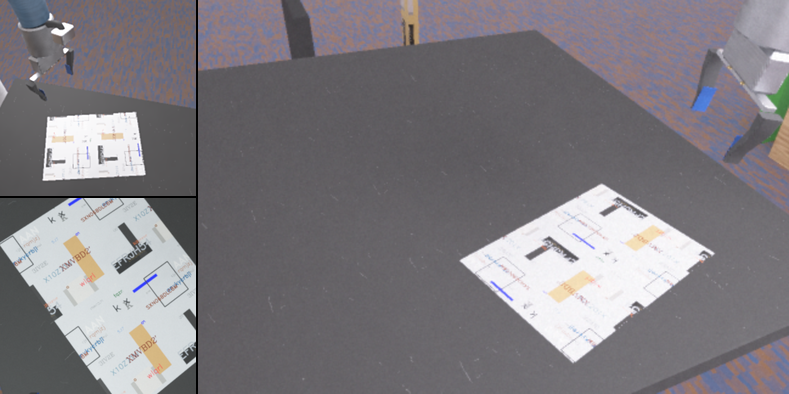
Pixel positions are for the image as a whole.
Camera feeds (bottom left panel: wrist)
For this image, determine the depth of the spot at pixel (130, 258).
Around 38.7 centimetres
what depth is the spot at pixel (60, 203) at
Around 39.9 centimetres
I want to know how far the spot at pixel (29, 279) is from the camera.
Around 38.6 centimetres
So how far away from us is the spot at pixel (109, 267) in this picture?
Around 38.6 centimetres
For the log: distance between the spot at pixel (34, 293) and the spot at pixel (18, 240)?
Around 7.9 centimetres
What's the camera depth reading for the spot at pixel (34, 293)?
Around 38.4 centimetres
